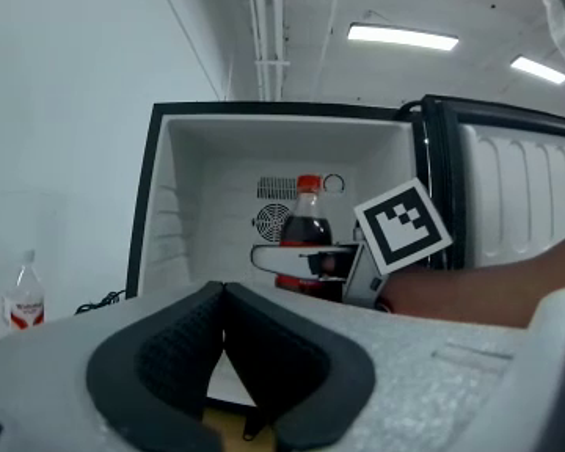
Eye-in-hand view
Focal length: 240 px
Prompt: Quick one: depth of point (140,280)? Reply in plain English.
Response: The z-distance from the camera to point (140,280) is 316 mm.

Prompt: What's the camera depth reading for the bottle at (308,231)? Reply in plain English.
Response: In camera coordinates, the bottle at (308,231) has a depth of 280 mm.

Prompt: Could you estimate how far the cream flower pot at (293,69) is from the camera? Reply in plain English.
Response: There isn't a cream flower pot in this view.

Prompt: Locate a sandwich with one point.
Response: There isn't a sandwich in this view.

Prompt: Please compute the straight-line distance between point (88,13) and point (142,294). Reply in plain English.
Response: The vector from point (88,13) to point (142,294) has a length of 824 mm.

